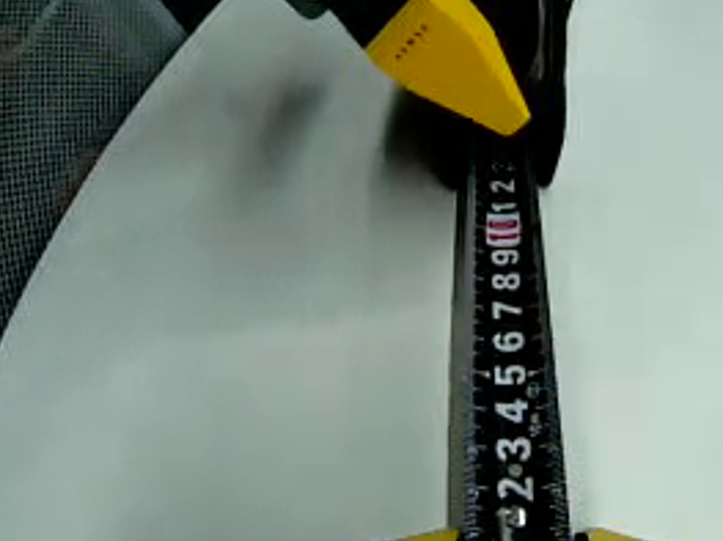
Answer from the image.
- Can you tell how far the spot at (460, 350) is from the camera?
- 15.0 cm
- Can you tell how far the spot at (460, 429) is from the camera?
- 13.1 cm
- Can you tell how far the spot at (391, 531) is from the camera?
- 13.6 cm
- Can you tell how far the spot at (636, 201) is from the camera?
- 18.6 cm
